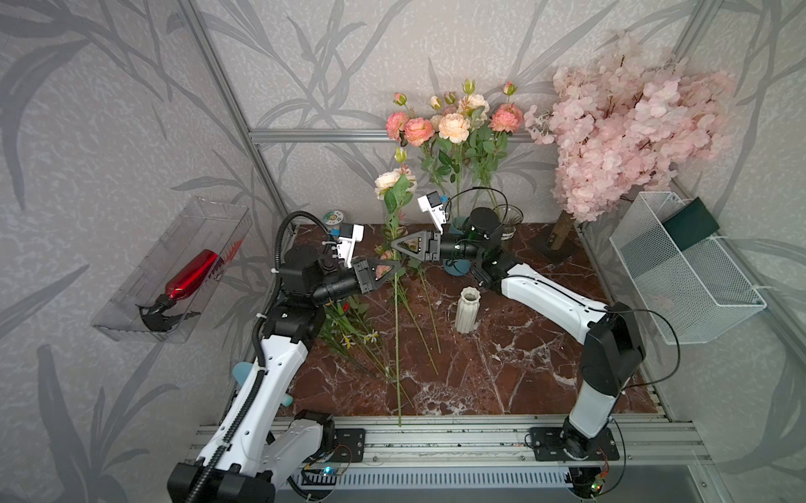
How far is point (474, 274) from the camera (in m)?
0.631
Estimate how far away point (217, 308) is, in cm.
85.5
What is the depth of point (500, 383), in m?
0.850
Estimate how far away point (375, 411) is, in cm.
80.5
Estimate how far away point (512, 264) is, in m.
0.613
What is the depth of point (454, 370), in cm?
87.3
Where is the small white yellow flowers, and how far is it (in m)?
(345, 342), 0.854 m
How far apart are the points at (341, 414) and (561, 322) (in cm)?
60.2
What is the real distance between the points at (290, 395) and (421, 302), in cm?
45.1
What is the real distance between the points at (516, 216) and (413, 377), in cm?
58.2
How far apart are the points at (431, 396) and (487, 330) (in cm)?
25.8
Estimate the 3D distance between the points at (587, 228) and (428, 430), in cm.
97.0
